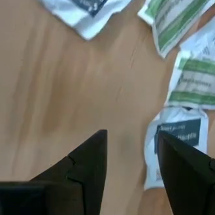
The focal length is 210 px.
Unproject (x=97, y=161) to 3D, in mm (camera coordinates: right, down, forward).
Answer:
(-3, 18, 73)

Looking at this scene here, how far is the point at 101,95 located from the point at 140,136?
38 millimetres

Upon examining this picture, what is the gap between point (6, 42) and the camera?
0.315ft

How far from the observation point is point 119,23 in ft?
0.358

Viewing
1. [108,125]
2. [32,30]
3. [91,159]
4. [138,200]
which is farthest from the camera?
[138,200]

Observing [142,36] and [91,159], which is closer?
[91,159]

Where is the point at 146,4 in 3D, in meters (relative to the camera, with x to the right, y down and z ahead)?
(0.021, -0.054, 0.110)

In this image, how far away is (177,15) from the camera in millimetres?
117

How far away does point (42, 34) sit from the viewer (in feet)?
0.327

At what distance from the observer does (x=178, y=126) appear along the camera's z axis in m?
0.139

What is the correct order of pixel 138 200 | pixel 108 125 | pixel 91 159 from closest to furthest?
pixel 91 159 → pixel 108 125 → pixel 138 200

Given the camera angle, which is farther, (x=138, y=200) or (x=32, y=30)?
(x=138, y=200)

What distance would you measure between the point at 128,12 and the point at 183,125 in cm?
7.9

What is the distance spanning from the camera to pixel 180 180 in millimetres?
78

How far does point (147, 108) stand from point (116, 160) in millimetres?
37

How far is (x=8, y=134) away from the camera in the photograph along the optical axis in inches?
4.20

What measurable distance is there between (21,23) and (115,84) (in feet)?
0.178

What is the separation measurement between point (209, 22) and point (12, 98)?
0.119m

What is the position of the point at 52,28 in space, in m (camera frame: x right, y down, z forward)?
(-0.026, -0.037, 0.100)

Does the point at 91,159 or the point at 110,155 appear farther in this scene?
the point at 110,155

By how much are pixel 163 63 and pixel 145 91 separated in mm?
20

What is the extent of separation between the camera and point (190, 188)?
0.070m

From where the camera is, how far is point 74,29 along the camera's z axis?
0.103 m
